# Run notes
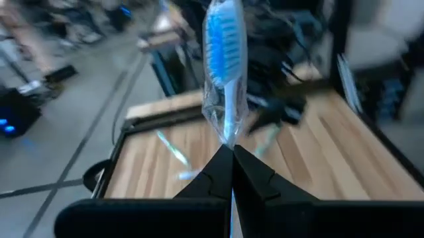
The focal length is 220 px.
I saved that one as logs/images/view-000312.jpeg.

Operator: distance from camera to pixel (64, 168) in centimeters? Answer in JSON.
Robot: {"value_cm": 212.6}
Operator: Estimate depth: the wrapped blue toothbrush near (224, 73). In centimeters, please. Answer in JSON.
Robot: {"value_cm": 10.4}
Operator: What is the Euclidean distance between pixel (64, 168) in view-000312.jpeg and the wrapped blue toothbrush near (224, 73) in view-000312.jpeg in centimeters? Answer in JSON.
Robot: {"value_cm": 256.5}
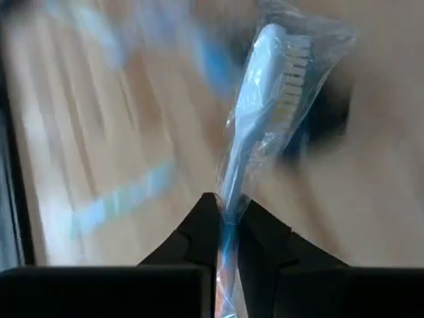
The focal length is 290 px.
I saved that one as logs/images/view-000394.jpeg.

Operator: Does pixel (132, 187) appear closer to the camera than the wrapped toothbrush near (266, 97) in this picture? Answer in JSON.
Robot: {"value": false}
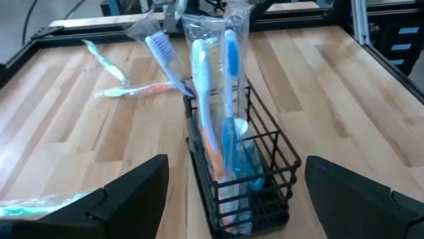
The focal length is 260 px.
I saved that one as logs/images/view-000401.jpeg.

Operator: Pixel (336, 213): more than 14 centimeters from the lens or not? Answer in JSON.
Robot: {"value": false}
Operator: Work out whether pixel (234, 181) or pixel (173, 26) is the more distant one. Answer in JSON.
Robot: {"value": "pixel (173, 26)"}
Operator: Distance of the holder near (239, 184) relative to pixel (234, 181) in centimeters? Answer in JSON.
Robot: {"value_cm": 1.5}
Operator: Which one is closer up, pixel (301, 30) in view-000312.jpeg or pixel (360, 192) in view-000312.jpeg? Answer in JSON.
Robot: {"value": "pixel (301, 30) in view-000312.jpeg"}
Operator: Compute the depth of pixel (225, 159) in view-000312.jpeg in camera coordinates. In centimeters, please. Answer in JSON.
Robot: {"value_cm": 8.8}
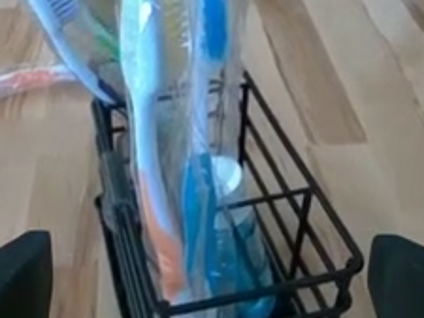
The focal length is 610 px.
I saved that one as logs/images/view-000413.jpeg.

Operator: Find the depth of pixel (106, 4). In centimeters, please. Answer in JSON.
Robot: {"value_cm": 24.8}
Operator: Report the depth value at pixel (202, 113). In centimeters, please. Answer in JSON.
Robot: {"value_cm": 17.9}
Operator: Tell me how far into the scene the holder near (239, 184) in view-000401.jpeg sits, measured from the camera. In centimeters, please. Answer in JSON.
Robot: {"value_cm": 20.9}
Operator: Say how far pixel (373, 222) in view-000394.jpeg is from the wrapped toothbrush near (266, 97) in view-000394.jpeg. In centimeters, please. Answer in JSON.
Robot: {"value_cm": 24.2}
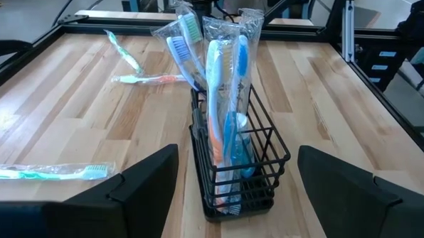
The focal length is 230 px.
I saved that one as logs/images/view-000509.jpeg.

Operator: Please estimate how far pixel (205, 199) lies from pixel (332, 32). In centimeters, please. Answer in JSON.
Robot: {"value_cm": 58.7}
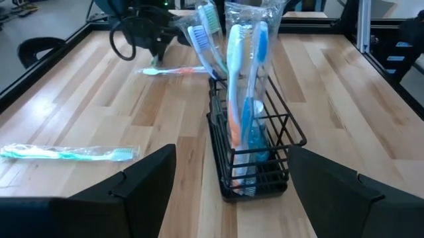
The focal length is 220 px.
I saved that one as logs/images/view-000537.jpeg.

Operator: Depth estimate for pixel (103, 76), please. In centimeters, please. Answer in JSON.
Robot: {"value_cm": 46.0}
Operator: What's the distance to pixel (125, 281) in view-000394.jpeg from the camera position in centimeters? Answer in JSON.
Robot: {"value_cm": 3.5}
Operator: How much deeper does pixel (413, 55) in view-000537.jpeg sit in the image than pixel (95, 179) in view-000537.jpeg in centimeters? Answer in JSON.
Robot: {"value_cm": 33.5}
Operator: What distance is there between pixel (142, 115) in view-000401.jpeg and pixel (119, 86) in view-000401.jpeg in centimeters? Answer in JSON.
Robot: {"value_cm": 10.5}
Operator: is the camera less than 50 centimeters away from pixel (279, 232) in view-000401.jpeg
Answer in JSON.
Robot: {"value": true}
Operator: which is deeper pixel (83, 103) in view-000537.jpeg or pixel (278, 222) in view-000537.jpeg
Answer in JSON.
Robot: {"value": "pixel (83, 103) in view-000537.jpeg"}
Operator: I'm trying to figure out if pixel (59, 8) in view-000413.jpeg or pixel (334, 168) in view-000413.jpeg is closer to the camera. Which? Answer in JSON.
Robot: {"value": "pixel (59, 8) in view-000413.jpeg"}
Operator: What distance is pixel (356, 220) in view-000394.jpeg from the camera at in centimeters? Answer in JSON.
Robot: {"value_cm": 27.5}
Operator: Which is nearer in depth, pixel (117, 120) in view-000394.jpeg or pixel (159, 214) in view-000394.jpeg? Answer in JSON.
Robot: {"value": "pixel (159, 214) in view-000394.jpeg"}
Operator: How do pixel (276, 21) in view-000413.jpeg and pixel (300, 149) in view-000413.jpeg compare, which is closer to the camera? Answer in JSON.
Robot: {"value": "pixel (300, 149) in view-000413.jpeg"}
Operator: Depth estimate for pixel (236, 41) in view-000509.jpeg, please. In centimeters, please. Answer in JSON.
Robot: {"value_cm": 15.2}
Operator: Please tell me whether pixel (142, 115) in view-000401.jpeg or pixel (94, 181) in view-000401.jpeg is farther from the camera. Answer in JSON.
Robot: {"value": "pixel (142, 115) in view-000401.jpeg"}
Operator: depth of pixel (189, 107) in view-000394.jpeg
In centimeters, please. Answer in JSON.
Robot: {"value_cm": 36.8}
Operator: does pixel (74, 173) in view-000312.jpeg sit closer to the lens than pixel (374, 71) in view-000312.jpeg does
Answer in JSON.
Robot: {"value": false}
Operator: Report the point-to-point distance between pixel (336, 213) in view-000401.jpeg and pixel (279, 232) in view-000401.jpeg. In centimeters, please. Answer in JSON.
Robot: {"value_cm": 19.8}
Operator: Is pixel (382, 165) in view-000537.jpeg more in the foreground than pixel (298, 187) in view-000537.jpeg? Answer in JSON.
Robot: {"value": false}
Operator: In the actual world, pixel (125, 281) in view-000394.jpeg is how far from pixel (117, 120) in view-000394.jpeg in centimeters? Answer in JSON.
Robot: {"value_cm": 40.3}
